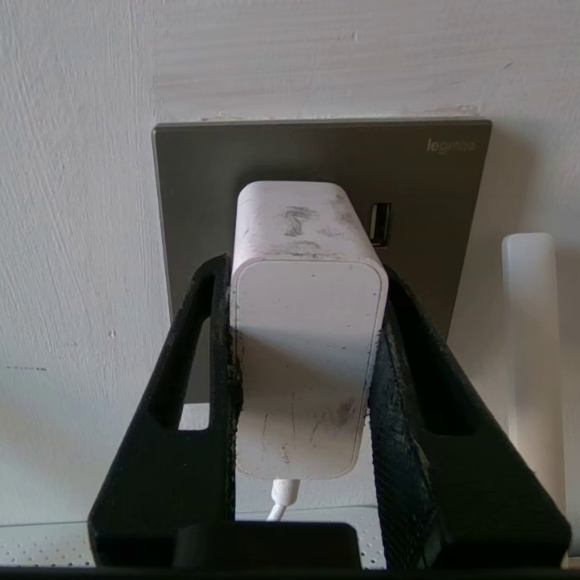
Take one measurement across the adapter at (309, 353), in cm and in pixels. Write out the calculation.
Real size ≈ 7.2 cm
Edges: (309, 182), (309, 479)
Size in pixels = 479 - 182 = 297 px
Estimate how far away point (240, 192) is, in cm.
13.9
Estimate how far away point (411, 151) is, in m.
0.134
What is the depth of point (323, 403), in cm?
11.4
